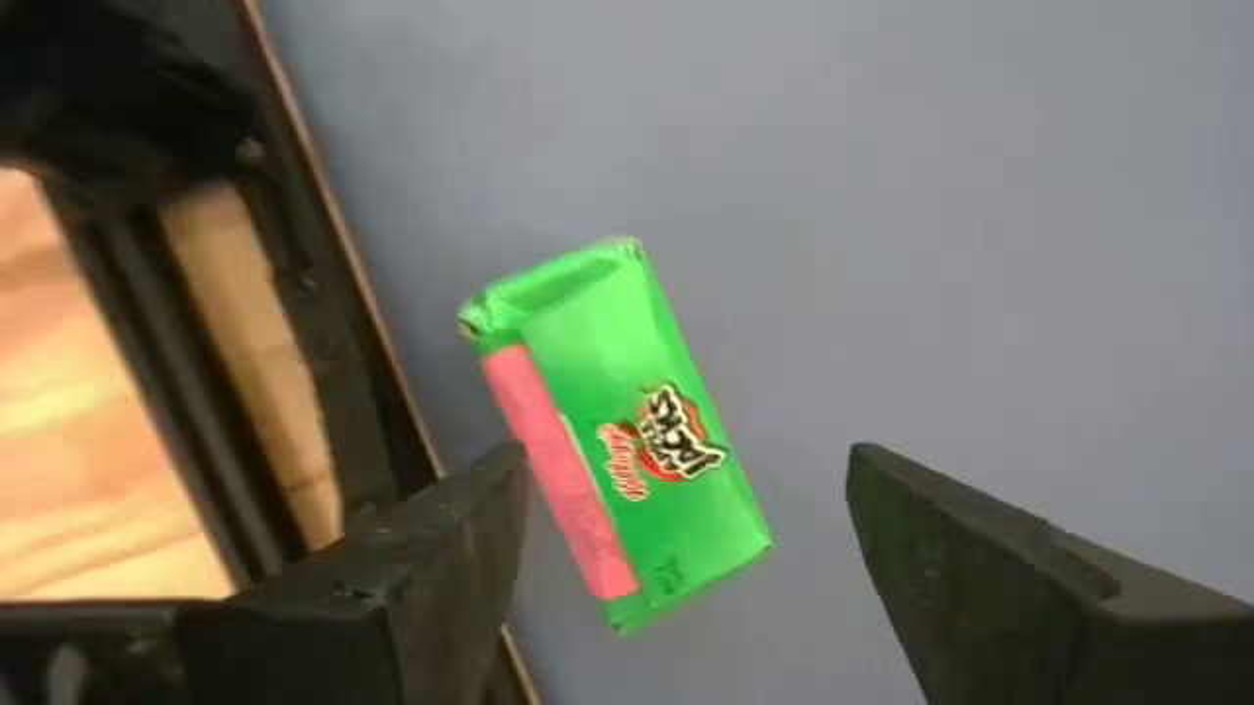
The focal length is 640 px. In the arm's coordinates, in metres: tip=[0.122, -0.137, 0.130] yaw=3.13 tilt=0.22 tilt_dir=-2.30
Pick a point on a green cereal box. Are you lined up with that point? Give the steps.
Green cereal box: at (616, 465)
Spot straight below the gripper: (659, 420)
Offset right in the image ~ -0.010 m
Offset up in the image ~ -0.009 m
Image right, in the arm's axes = (cos(yaw), sin(yaw)) = (cos(3.13), sin(3.13)) = (-1.000, 0.012)
Image up, in the arm's axes = (-sin(yaw), cos(yaw)) = (-0.012, -1.000)
Move = offset right * image right + offset up * image up = -0.010 * (-1.000, 0.012) + (-0.009) * (-0.012, -1.000) = (0.010, 0.009) m
Goal = tip + move = (0.122, -0.137) + (0.010, 0.009) = (0.132, -0.128) m
Length of the move = sqrt(0.010**2 + 0.009**2) = 0.013 m
Lined up (within 0.02 m)? 0.013 < 0.02, so yes
